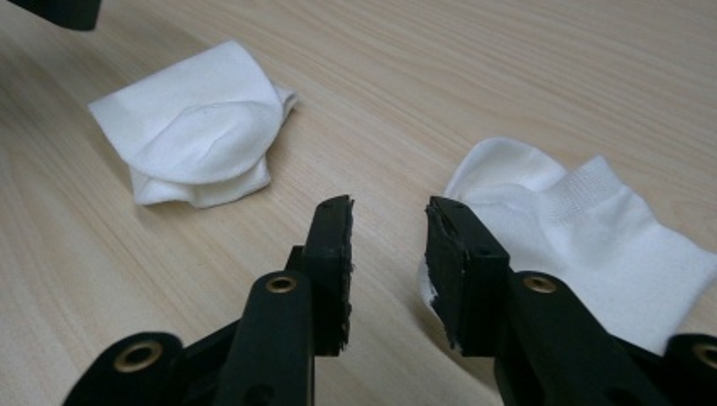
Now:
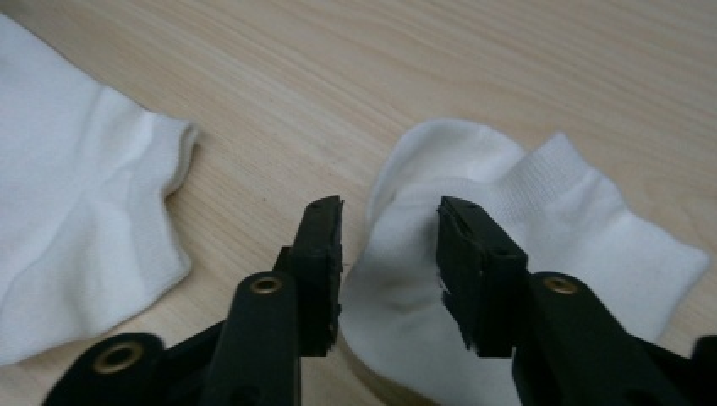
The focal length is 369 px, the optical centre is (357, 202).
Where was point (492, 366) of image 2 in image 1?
hidden
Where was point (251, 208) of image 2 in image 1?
hidden
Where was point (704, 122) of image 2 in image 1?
out of view
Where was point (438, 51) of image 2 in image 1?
[492, 91]
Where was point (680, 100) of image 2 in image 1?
[705, 141]
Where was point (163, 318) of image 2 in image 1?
hidden
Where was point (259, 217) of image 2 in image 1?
hidden
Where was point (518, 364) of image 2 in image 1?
on the gripper
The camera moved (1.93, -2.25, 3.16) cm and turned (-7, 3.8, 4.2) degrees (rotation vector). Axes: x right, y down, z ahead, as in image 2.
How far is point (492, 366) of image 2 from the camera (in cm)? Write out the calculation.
In image 1: hidden, so can't triangulate
Depth: about 9.0 cm
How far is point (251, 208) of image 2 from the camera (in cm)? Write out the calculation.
In image 1: hidden, so can't triangulate
Depth: about 13.5 cm
